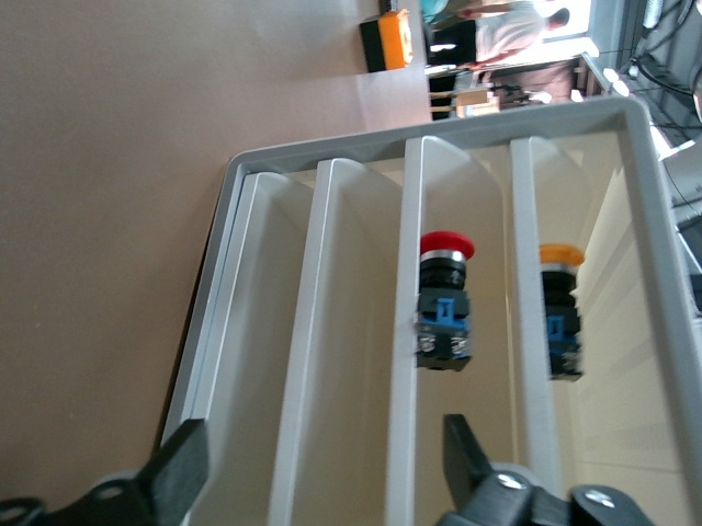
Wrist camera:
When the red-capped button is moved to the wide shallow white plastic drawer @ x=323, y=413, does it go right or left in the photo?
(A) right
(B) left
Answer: B
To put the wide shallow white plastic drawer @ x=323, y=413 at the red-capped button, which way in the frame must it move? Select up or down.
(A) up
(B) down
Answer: A
